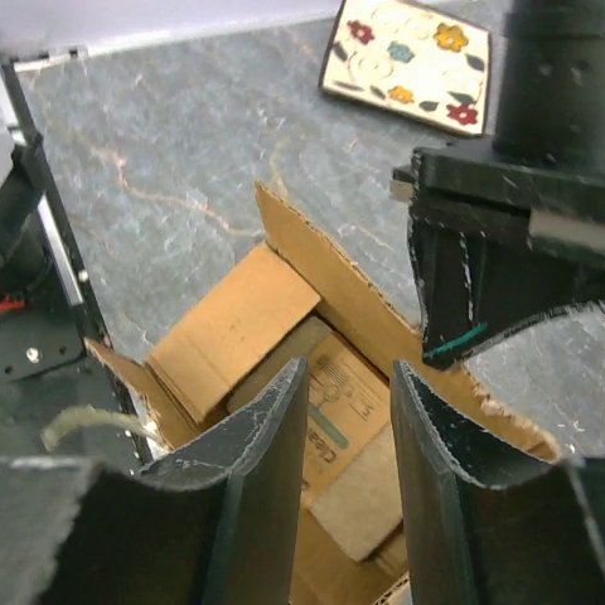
### How far is it, along the gripper's heading, from the fingertips to the smaller brown cardboard package at (x=295, y=299)?
approx. 11.9 cm

### What left-right shift would put the TCP in line with the smaller brown cardboard package at (x=295, y=299)?
3.4 cm left

